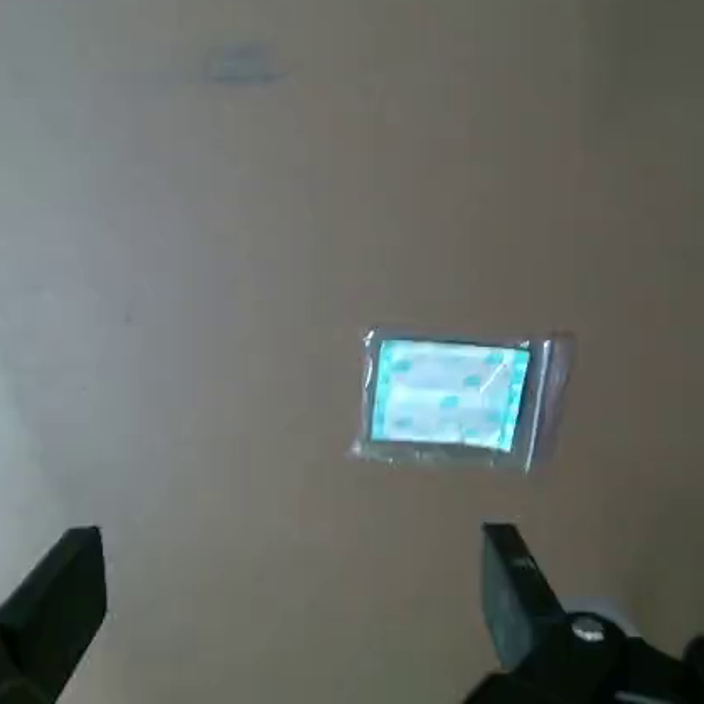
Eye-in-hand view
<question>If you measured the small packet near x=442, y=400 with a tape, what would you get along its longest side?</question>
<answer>It measures roughly 12.4 centimetres.</answer>
